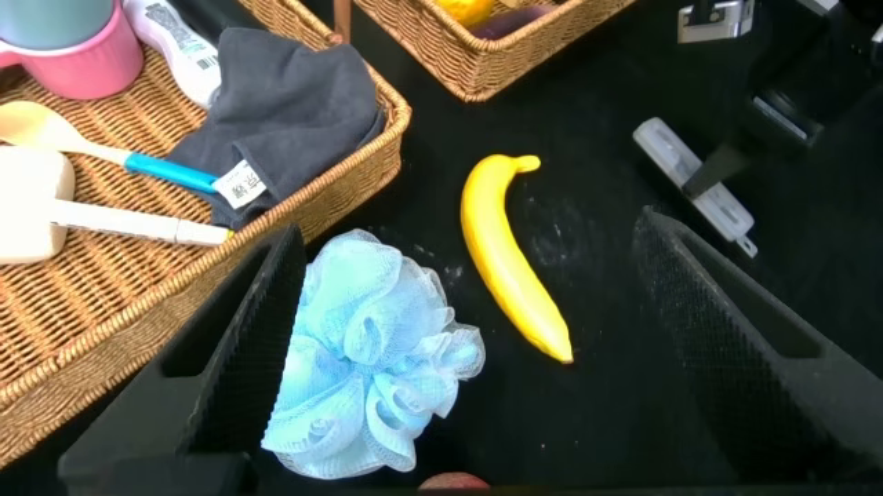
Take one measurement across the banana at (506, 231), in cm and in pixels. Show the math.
True size ≈ 15.4 cm
Endpoints: (494, 156), (525, 337)
Size in pixels = √((525 − 494)² + (337 − 156)²) = 184 px
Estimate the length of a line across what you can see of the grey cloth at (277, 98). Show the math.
True size ≈ 15.9 cm
Endpoints: (184, 163), (351, 48)
Size in pixels = √((351 − 184)² + (163 − 48)²) = 203 px
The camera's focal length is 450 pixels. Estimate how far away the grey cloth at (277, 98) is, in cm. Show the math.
Depth = focal length × true size ÷ size in pixels = 450 × 15.9 ÷ 203 = 35.2 cm
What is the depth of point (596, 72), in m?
0.487
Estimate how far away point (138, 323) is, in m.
0.256
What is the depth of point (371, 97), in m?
0.336
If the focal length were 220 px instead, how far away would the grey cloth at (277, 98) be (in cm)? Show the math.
Depth = focal length × true size ÷ size in pixels = 220 × 15.9 ÷ 203 = 17.2 cm
